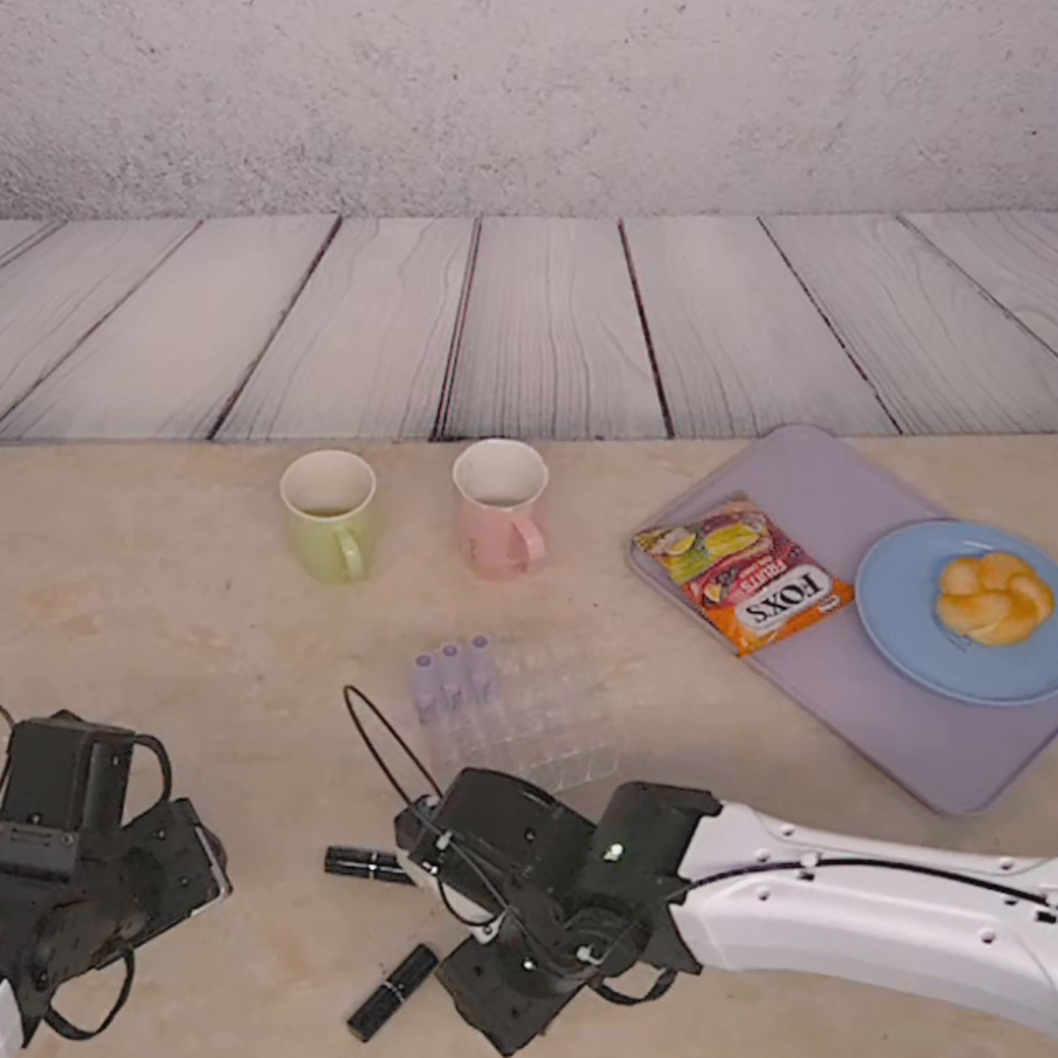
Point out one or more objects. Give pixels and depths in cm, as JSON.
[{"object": "blue plate", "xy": [895, 599], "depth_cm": 108.8}, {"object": "lavender tray", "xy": [842, 503], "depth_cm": 118.7}, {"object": "green mug", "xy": [328, 493], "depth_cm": 108.3}, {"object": "bread roll", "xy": [994, 600], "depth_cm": 106.5}, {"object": "pink mug", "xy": [500, 483], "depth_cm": 108.0}]
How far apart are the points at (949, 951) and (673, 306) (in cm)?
75.8
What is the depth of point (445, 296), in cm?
113.7
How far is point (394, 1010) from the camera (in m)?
0.868
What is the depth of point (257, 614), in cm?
110.4
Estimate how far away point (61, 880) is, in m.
0.620
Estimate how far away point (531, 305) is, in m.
1.147
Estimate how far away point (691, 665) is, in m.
1.067
